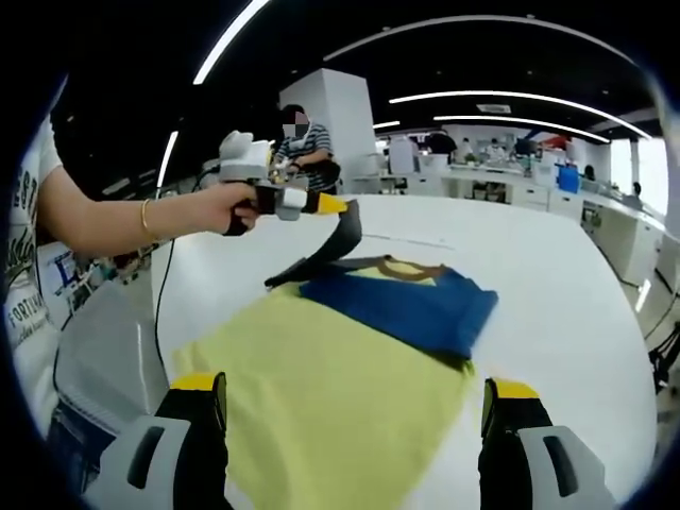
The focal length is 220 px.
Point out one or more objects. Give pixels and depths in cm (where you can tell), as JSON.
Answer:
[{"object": "white bench", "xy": [553, 308]}, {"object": "shirt", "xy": [409, 308], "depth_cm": 29.9}]

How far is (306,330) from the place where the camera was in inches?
11.27

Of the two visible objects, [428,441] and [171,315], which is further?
[171,315]

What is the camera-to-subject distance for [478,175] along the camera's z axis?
2.144 m

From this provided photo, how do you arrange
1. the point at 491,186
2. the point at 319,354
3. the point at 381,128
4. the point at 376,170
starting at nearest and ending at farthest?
the point at 319,354 < the point at 376,170 < the point at 491,186 < the point at 381,128

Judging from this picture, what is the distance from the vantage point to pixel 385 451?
137 mm

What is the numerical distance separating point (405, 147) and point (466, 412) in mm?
2692

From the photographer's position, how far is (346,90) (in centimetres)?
273.1

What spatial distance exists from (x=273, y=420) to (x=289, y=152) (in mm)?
1858

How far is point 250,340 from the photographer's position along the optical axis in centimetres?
28.3

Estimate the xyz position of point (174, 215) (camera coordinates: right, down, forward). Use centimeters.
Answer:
(-20.2, -6.6, 19.3)

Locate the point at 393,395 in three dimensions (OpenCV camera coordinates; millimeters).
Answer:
(39, 114, 184)

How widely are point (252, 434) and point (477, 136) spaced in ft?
21.407

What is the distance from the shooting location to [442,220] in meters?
0.653

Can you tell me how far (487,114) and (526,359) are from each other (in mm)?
6480

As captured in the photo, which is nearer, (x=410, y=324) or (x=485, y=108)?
(x=410, y=324)

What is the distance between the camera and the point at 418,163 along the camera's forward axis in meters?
2.344

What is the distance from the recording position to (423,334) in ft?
0.827
